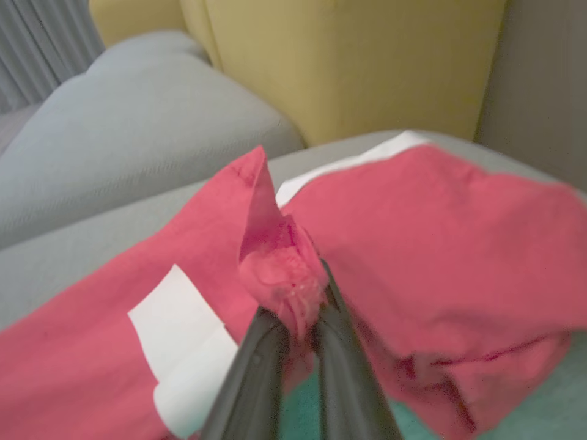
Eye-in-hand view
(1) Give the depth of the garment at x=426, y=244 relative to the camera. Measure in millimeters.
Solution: 147 millimeters
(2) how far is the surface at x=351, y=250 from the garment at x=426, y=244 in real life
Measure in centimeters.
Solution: 3.8 centimeters
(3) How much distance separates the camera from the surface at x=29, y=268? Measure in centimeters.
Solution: 23.0 centimeters
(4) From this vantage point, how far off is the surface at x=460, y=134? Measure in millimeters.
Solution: 541 millimeters
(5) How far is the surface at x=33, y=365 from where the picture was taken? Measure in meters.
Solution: 0.120 meters
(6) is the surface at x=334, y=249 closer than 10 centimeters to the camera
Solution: no
